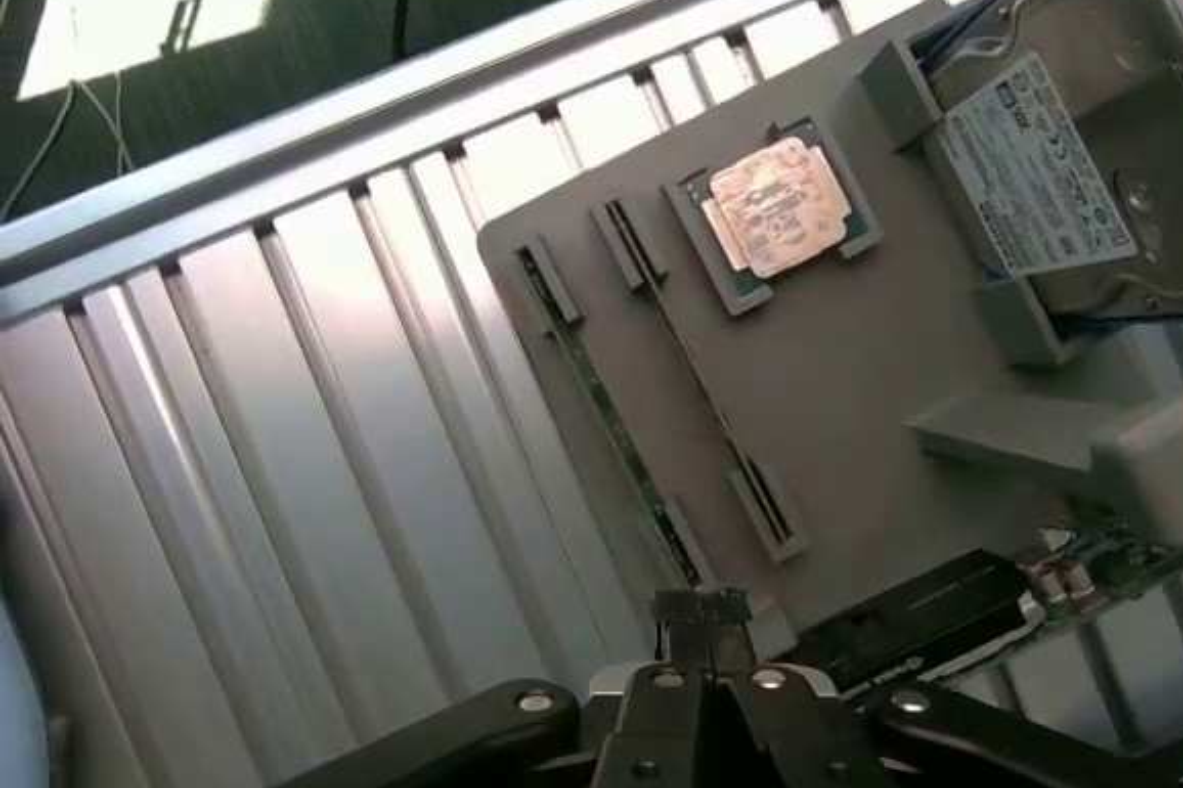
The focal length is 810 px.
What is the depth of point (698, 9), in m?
0.321
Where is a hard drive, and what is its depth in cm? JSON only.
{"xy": [1112, 162], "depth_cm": 20.9}
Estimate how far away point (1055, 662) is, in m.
0.320
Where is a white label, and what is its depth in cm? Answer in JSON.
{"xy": [1012, 142], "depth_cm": 24.7}
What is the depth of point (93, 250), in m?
0.313
